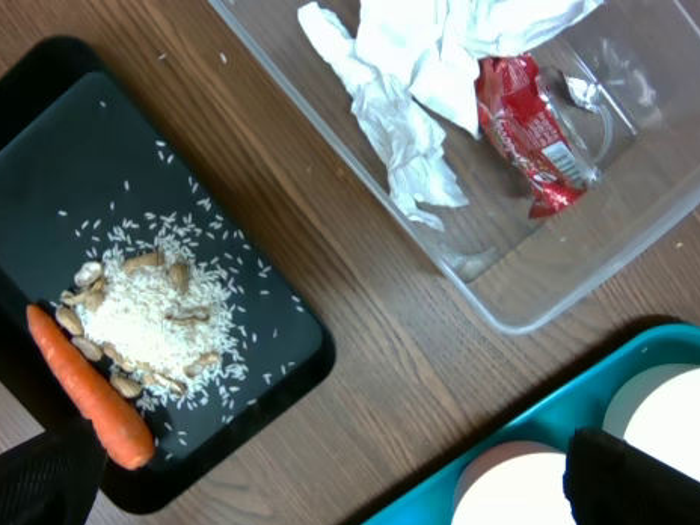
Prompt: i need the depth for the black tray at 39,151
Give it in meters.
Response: 0.331m

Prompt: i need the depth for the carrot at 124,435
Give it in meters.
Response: 0.326m

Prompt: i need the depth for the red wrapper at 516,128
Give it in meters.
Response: 0.309m

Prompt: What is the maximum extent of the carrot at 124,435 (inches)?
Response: 5.1in

